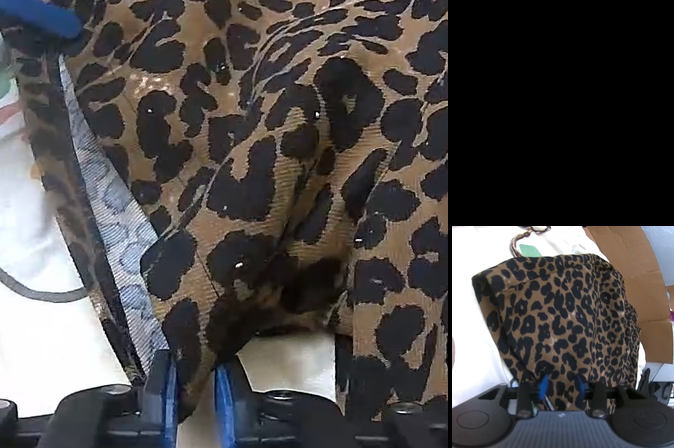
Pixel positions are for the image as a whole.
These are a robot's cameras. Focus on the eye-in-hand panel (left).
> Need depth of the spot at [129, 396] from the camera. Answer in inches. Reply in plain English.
Maybe 4.0 inches.
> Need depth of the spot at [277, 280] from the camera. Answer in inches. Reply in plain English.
Maybe 7.3 inches.
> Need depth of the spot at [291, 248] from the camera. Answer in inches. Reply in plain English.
Maybe 7.3 inches.
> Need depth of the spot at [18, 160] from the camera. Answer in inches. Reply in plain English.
Maybe 9.3 inches.
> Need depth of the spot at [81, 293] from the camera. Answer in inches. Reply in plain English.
Maybe 8.1 inches.
